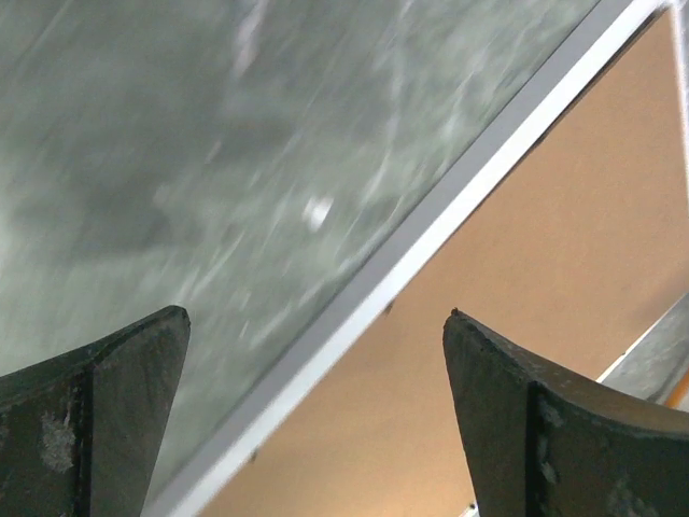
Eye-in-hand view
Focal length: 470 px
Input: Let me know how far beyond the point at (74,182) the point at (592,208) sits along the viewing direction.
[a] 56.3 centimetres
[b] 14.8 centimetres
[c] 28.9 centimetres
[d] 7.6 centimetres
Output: [b] 14.8 centimetres
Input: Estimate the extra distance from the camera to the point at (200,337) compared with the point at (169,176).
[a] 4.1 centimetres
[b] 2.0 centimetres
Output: [a] 4.1 centimetres
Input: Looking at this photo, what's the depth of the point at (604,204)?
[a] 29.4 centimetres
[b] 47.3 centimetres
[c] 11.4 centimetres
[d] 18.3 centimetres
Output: [a] 29.4 centimetres
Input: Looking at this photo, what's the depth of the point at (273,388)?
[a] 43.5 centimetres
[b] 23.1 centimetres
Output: [b] 23.1 centimetres
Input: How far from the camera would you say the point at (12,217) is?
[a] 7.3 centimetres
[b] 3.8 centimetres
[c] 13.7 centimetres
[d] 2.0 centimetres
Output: [c] 13.7 centimetres
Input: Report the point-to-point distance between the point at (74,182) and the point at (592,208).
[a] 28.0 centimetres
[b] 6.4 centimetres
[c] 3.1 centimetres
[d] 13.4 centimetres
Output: [a] 28.0 centimetres
